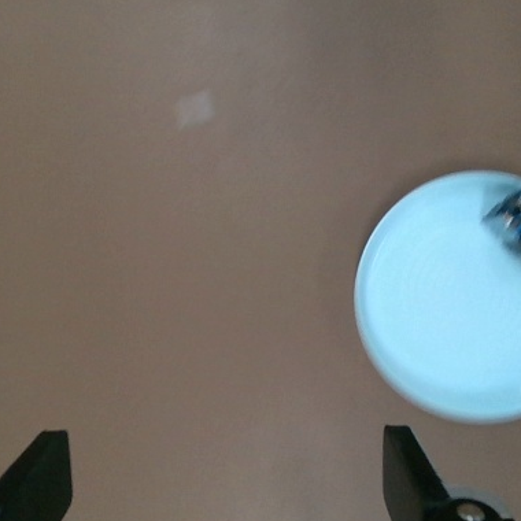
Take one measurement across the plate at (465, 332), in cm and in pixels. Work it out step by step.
Real size ≈ 18.9 cm
Opposite edges: (481, 172), (481, 421)
Size in pixels = 421 - 172 = 249 px
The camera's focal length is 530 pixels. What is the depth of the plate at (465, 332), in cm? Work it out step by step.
Distance from the camera = focal length · real size / size in pixels = 530 · 18.9 / 249 = 40.2 cm
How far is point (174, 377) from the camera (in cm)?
44.5
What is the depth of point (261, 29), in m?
0.446
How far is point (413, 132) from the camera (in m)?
0.428
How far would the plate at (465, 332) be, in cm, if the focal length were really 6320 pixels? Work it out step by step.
Distance from the camera = focal length · real size / size in pixels = 6320 · 18.9 / 249 = 479.7 cm
